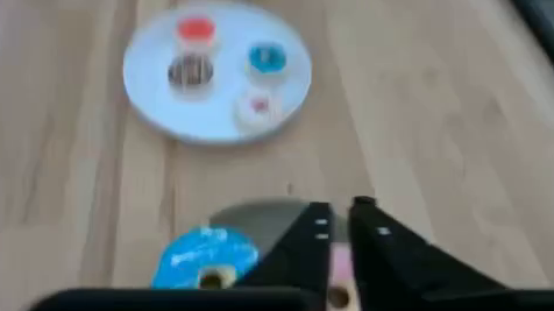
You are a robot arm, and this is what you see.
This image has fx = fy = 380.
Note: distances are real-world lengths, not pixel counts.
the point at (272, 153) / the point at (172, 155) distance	9.3 cm
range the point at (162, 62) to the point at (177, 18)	6.4 cm
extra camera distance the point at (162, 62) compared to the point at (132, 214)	7.1 cm
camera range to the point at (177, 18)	42.2 cm
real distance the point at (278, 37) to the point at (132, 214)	24.1 cm
